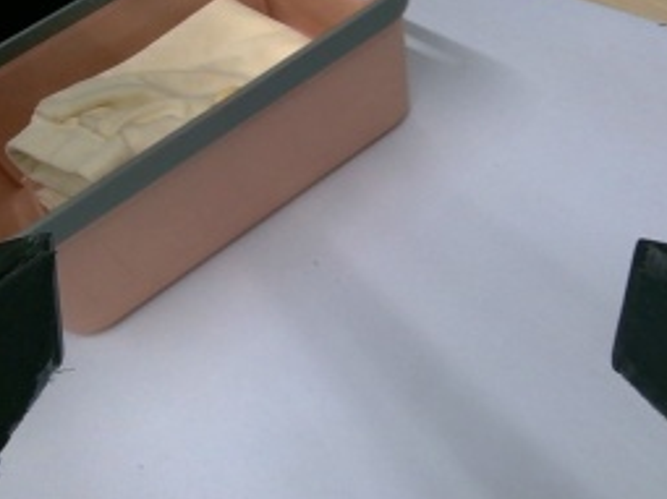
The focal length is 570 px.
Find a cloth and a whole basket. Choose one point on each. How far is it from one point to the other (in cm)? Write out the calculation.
Cloth: at (150, 92), depth ≈ 33.5 cm
Whole basket: at (249, 150), depth ≈ 28.4 cm
Offset in the image plane ≈ 7.3 cm
Depth offset = 33.5 − 28.4 = 5.1 cm
Distance = √(offset in the image plane² + depth offset²) = √(7.3² + 5.1²) = 8.9 cm
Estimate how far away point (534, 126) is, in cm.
31.4
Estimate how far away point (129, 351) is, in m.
0.297
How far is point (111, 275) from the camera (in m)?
0.281
